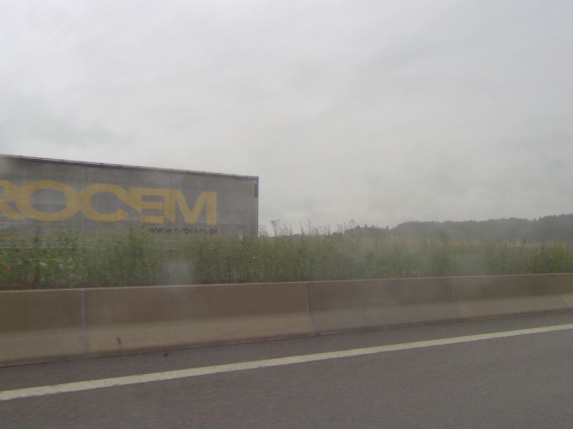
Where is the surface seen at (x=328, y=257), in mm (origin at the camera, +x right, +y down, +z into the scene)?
(762, 772, 9900)

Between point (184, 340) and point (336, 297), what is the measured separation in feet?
9.48

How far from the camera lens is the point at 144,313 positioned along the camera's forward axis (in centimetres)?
684

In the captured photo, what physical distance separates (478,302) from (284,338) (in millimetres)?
4819

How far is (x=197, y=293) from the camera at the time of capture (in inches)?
287

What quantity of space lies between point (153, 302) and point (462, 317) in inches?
243

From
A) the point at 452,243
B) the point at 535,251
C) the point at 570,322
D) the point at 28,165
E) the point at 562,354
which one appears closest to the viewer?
the point at 562,354

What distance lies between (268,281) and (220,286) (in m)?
0.85

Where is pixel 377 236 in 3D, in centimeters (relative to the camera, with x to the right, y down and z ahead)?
(177, 43, 1067)

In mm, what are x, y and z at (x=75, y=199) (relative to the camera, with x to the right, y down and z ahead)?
(-7068, -482, 17144)

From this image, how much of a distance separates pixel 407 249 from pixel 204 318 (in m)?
4.57

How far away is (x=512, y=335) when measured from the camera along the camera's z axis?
28.2 feet

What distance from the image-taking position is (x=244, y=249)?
8814 mm

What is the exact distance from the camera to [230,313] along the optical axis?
7.53m

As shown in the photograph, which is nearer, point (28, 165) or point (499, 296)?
point (499, 296)

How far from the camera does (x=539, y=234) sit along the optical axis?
43.4ft

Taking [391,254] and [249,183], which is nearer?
[391,254]

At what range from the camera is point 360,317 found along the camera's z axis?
8.86 m

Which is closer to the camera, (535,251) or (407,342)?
(407,342)

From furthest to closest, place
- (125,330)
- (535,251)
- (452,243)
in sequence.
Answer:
1. (535,251)
2. (452,243)
3. (125,330)

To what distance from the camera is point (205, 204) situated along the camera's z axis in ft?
65.9

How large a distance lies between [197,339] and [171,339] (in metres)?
0.43

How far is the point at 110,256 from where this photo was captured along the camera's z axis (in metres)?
7.64
